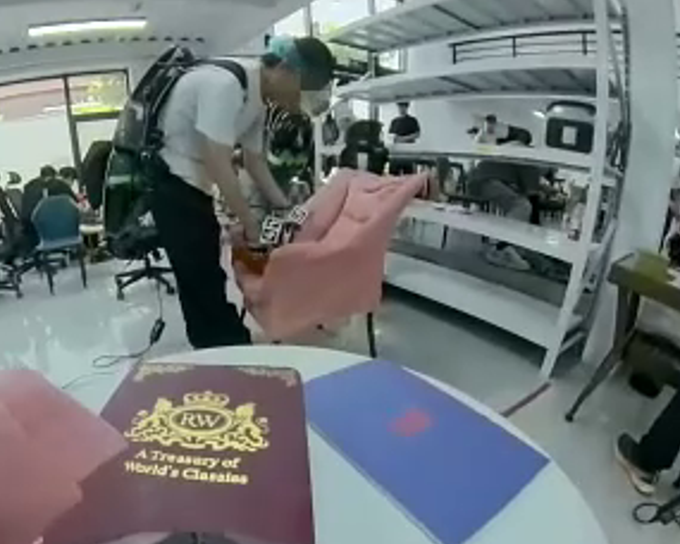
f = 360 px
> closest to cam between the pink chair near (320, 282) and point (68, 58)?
pink chair near (320, 282)
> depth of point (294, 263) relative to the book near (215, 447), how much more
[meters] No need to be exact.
1.1
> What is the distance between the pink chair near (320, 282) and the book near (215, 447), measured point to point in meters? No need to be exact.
1.2
